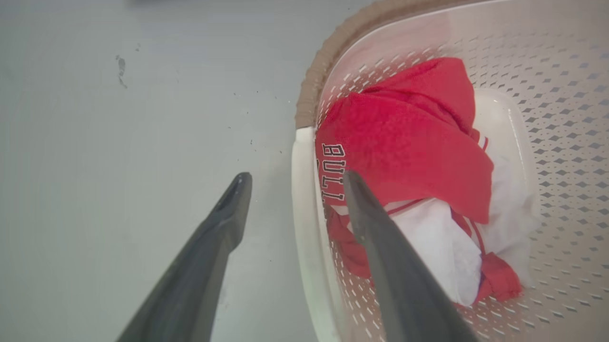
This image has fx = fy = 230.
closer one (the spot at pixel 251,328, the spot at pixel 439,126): the spot at pixel 439,126
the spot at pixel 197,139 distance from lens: 27.5 cm
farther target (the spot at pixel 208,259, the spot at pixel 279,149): the spot at pixel 279,149
